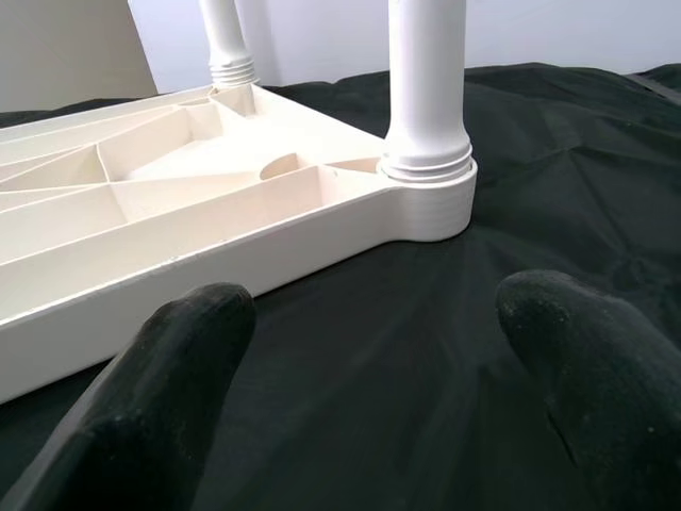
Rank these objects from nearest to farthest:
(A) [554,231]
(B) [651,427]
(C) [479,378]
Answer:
1. (B) [651,427]
2. (C) [479,378]
3. (A) [554,231]

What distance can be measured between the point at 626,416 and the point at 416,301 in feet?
0.432

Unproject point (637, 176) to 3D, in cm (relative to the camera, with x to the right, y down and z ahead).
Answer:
(18.6, -4.4, 26.8)

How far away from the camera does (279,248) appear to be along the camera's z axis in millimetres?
194

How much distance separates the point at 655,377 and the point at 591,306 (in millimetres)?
16

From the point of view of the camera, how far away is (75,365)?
0.570ft

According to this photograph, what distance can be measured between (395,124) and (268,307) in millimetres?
107

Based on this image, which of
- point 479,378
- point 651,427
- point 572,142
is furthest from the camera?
point 572,142

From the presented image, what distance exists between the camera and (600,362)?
0.066 meters

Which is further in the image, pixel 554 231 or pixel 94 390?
pixel 554 231

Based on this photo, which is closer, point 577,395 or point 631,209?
point 577,395

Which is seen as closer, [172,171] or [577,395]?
[577,395]

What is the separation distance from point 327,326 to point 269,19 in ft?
1.464

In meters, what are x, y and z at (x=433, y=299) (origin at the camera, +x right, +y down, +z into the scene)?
(0.042, 0.023, 0.193)

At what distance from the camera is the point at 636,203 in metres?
0.241

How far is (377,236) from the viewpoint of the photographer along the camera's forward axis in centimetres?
22.1

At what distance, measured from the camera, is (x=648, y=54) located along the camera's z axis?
1.426 feet

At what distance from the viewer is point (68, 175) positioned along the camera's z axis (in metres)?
0.307

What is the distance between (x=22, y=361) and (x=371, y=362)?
13.2 centimetres

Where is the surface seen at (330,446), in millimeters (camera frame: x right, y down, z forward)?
(-3, 64, 139)

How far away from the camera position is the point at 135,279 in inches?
6.59

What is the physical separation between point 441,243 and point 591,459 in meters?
0.164

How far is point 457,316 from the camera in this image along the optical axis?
182 mm
